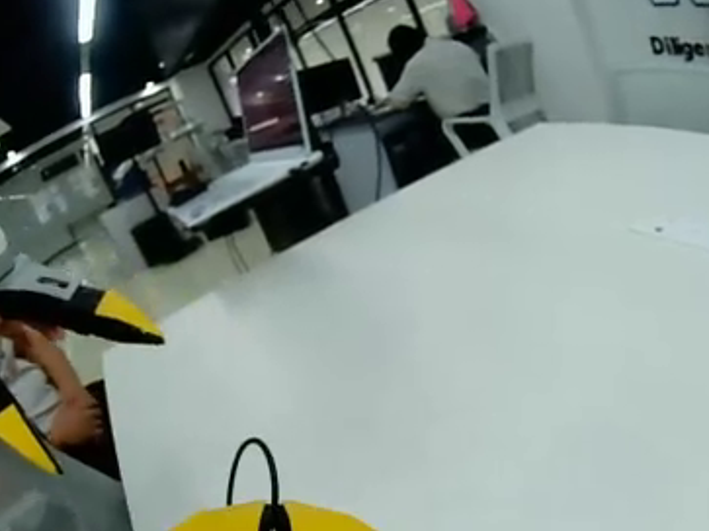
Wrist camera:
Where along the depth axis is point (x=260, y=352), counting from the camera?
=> 40.2 centimetres.
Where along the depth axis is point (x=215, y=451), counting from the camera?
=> 28.7 centimetres.
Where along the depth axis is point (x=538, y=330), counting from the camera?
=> 31.8 centimetres.
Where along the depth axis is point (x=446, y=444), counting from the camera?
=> 24.7 centimetres.
